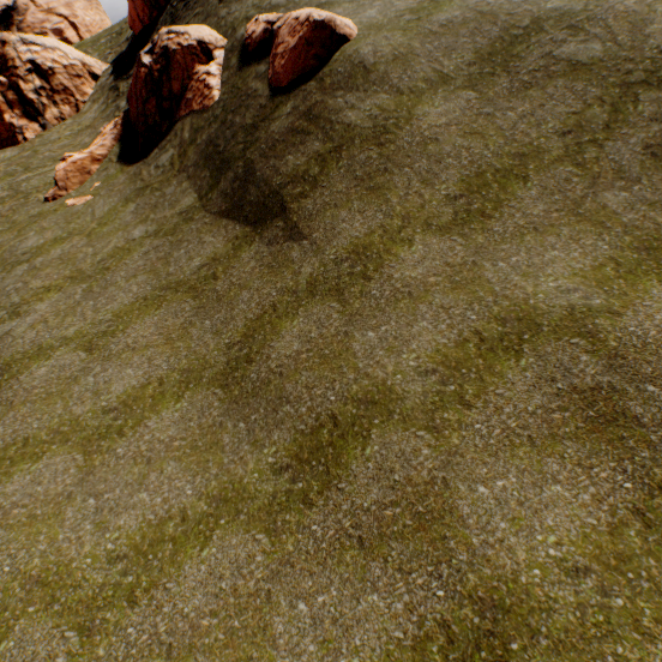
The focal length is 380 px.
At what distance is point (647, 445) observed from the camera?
5.57 meters

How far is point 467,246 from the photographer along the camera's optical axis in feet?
26.8

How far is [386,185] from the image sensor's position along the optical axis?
9290 mm

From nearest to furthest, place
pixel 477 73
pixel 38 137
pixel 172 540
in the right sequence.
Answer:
pixel 172 540, pixel 477 73, pixel 38 137

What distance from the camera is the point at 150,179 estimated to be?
14.7 meters

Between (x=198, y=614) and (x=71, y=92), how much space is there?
1227 inches

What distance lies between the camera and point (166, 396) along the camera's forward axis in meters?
8.26

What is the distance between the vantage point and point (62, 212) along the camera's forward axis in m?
15.7

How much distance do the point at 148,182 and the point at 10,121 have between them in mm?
16313

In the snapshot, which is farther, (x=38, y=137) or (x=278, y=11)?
(x=38, y=137)

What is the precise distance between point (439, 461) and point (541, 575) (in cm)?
178

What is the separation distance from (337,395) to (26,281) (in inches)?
482

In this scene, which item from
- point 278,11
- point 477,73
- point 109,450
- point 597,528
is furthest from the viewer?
point 278,11

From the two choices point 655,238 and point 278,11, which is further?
point 278,11

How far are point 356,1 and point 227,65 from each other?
523cm

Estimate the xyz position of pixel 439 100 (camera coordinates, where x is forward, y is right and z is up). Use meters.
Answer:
(10.21, 2.86, 6.09)

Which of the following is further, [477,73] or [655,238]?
[477,73]

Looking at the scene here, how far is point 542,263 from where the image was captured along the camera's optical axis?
24.8ft

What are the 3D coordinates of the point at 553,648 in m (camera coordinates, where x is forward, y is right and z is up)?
(4.48, 2.57, -3.67)

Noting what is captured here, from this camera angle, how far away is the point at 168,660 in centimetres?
519

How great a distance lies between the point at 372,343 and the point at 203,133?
11.3 metres

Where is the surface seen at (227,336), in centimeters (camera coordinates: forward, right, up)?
(883, -241, -13)

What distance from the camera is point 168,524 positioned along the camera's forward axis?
6.42m
